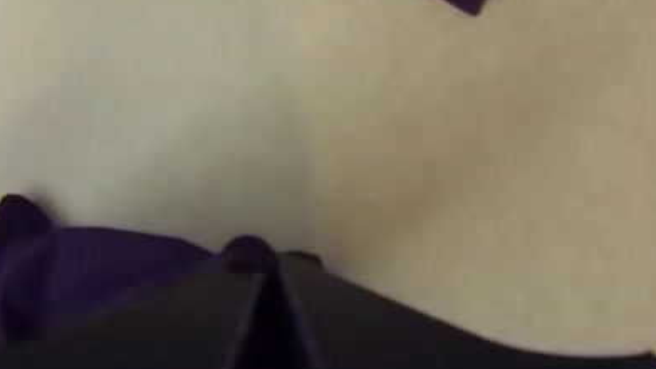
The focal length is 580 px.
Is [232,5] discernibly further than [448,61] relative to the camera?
Yes

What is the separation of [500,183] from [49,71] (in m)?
0.289

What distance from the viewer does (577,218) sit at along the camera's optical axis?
25.9 centimetres

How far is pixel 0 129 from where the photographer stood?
0.356m

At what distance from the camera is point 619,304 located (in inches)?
9.86

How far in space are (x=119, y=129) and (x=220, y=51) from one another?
0.079 m

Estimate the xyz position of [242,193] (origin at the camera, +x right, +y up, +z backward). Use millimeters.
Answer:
(-45, -5, -304)

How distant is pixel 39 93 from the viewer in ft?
1.144

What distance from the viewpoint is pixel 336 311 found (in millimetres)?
72

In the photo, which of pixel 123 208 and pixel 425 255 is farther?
pixel 123 208

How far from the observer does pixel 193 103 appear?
31.6 centimetres

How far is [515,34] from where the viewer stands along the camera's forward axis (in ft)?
0.893

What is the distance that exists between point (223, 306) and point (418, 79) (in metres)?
0.229

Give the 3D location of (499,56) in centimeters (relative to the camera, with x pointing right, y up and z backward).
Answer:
(8.6, 6.2, -27.4)

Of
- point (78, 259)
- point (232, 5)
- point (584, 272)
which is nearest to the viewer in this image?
point (584, 272)

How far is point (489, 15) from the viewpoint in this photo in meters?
0.277

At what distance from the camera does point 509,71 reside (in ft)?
0.894

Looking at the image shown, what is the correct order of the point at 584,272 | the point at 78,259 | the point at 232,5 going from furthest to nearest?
the point at 232,5
the point at 78,259
the point at 584,272

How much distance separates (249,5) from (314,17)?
0.040 meters

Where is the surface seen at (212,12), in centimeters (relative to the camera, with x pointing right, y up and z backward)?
(-6.6, 9.9, -31.8)

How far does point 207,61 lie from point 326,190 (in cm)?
10.2

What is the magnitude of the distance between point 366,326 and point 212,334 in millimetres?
18

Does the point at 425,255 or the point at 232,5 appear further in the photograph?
the point at 232,5
